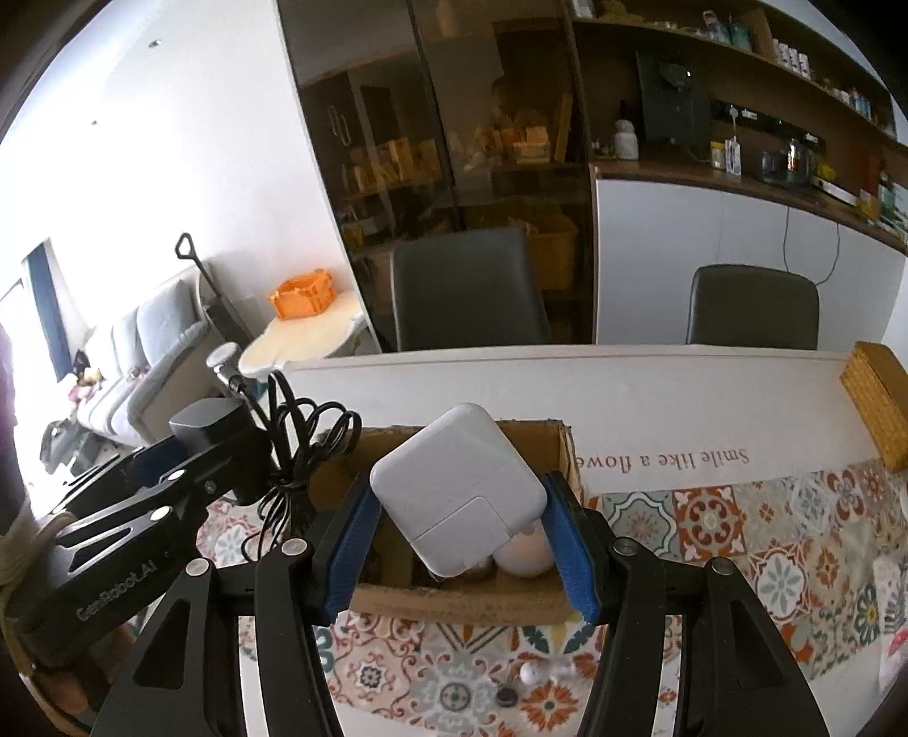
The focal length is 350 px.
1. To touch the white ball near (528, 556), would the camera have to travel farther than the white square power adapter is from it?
Yes
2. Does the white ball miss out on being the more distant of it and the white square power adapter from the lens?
No
